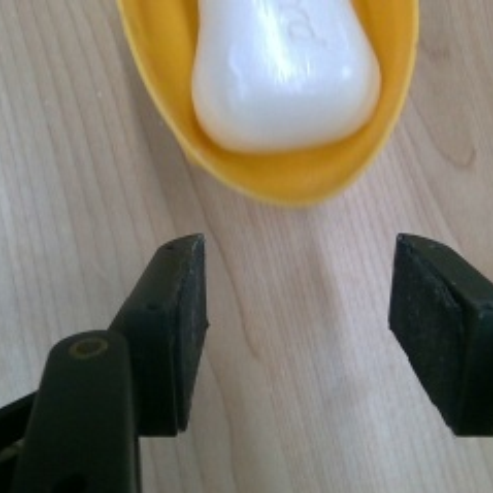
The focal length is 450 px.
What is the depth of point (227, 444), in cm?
16.3
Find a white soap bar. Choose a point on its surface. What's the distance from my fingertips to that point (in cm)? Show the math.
Where the fingertips would meet: pixel (300, 273), depth: about 11.2 cm
White soap bar: pixel (285, 67), depth: about 11.2 cm
Forward = object depth - fingertip depth = 11.2 - 11.2 = 0.0 cm
Right of the fingertips: about -0.4 cm
Down from the fingertips: about -5.2 cm
Total distance = sqrt(forward^2 + right^2 + down^2) = sqrt(0.0^2 + (-0.4)^2 + (-5.2)^2) = 5.2 cm
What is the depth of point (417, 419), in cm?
16.4
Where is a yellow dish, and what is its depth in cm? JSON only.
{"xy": [293, 178], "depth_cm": 11.9}
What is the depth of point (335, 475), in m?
0.163
